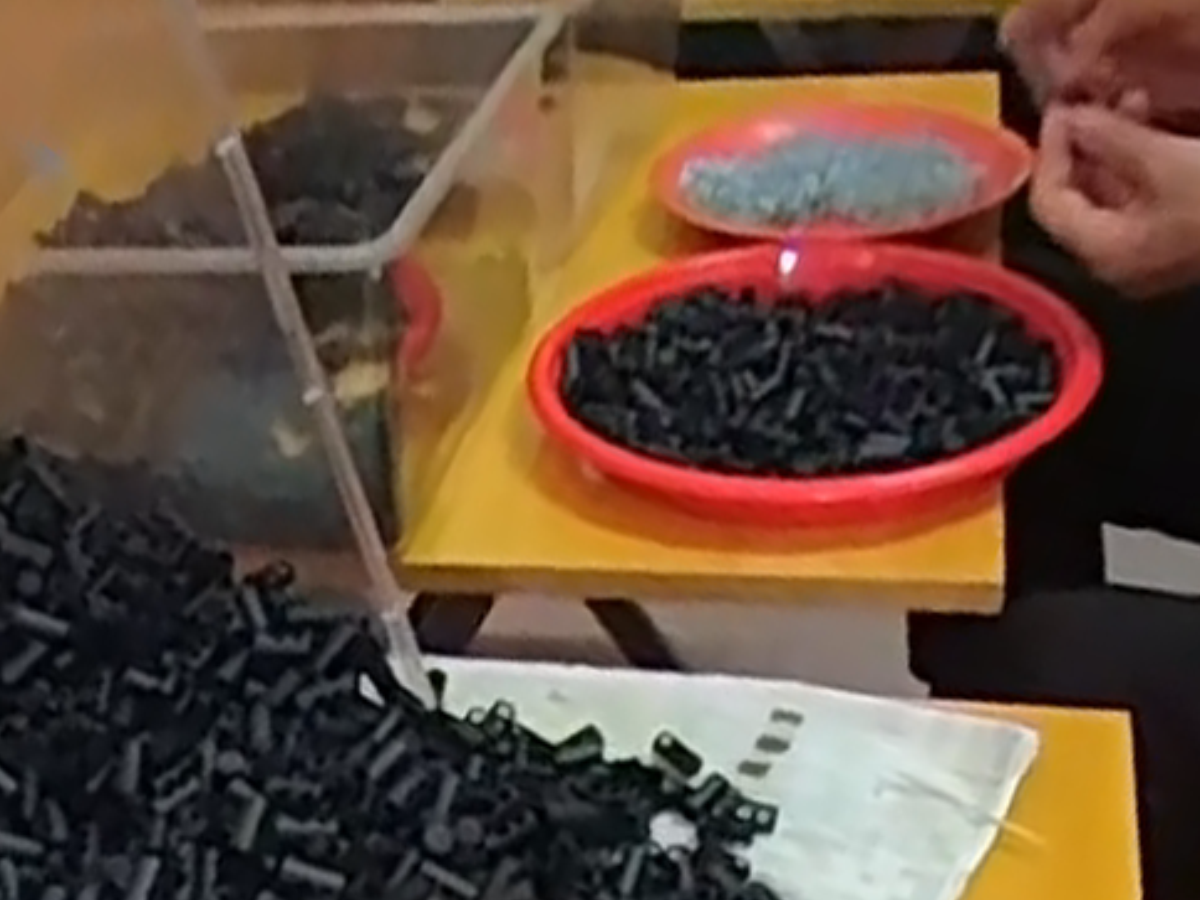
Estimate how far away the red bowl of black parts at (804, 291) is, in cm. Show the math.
Edge pixels: (529, 385), (1100, 385)
Real size ≈ 25.8 cm
Size in the image = 1100 - 529 = 571 px
Focal length ≈ 1900 px
Distance from the camera = focal length * real size / size in the image = 1900 * 25.8 / 571 = 85.8 cm
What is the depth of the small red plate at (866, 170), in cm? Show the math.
Edge pixels: (655, 173), (1028, 170)
Real size ≈ 20.9 cm
Size in the image = sqrt((1028 - 655)^2 + (173 - 170)^2) = 373 px
Distance from the camera = focal length * real size / size in the image = 1900 * 20.9 / 373 = 106.5 cm
